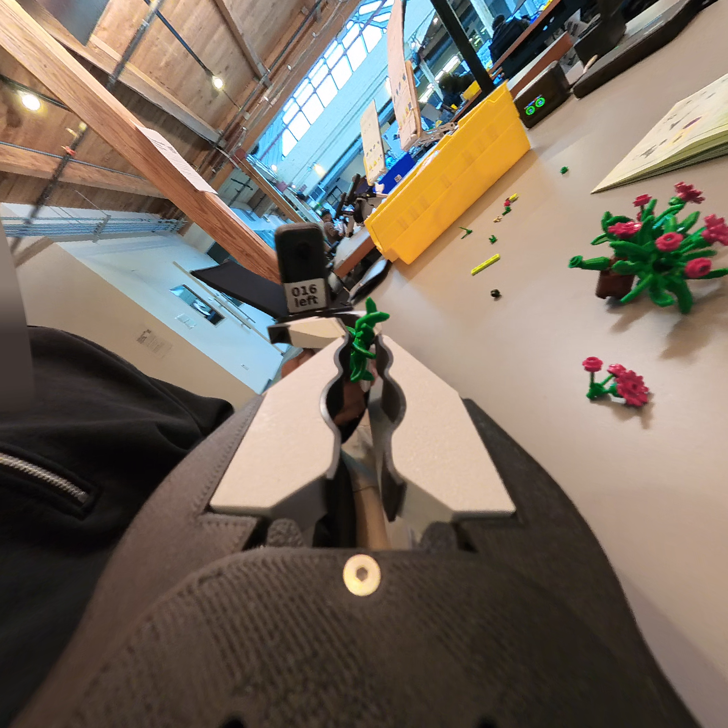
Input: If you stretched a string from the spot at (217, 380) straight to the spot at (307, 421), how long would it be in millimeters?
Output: 4591
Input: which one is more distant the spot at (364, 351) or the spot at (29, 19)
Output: spot at (29, 19)
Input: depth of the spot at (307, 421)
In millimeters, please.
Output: 85
